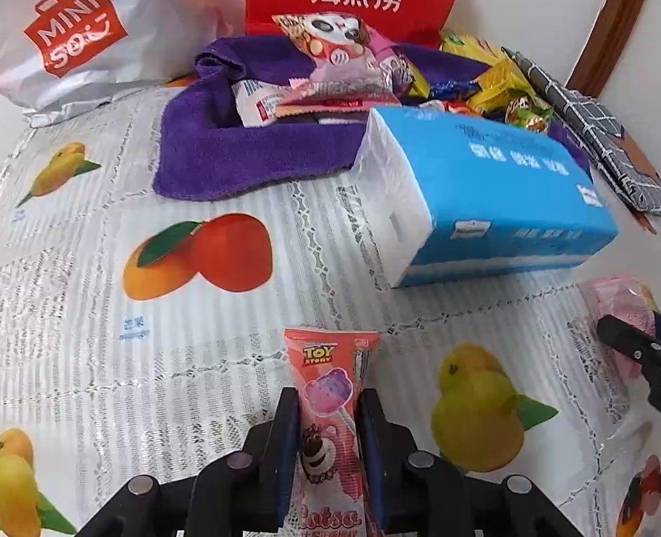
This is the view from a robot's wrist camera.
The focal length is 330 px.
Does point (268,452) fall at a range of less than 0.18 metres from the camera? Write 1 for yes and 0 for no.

1

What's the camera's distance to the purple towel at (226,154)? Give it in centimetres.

The purple towel at (226,154) sits about 17 centimetres away.

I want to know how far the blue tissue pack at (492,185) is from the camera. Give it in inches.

Roughly 5 inches from the viewpoint.

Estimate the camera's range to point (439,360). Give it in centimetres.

Its depth is about 15 centimetres.

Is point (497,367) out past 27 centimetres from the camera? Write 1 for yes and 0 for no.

0

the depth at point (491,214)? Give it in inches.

The camera is 5 inches from point (491,214).

